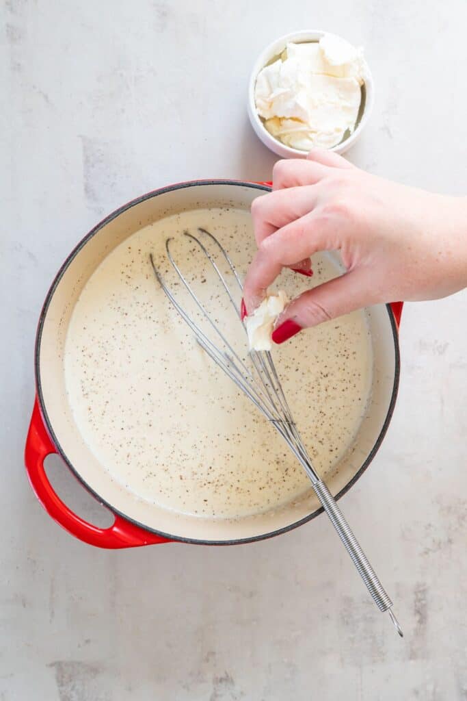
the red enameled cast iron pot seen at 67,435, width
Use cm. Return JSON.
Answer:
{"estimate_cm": 27.5}
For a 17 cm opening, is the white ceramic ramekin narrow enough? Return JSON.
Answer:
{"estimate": true}
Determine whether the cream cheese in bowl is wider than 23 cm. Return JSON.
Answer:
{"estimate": false}
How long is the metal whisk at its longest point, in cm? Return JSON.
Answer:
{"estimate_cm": 34.3}
